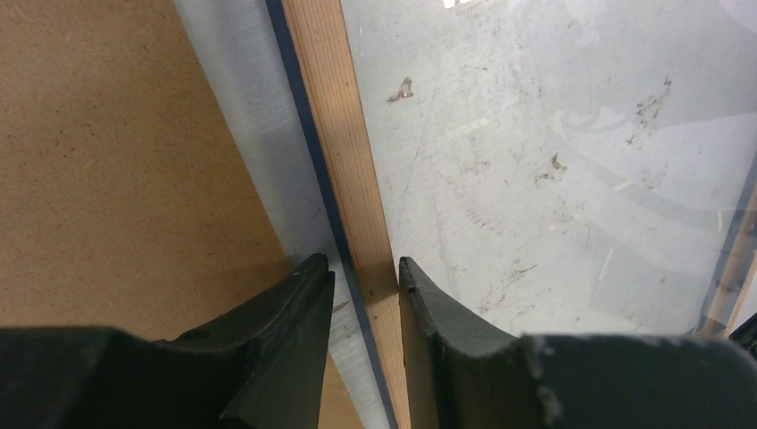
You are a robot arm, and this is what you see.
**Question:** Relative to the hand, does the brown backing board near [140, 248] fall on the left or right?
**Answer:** left

